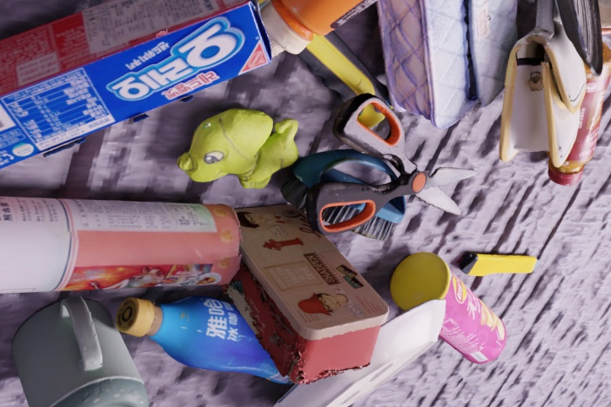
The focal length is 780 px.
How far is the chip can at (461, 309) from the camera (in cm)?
93.5
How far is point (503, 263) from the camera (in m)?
0.988
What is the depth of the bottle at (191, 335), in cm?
72.4
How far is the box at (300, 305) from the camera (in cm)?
66.3
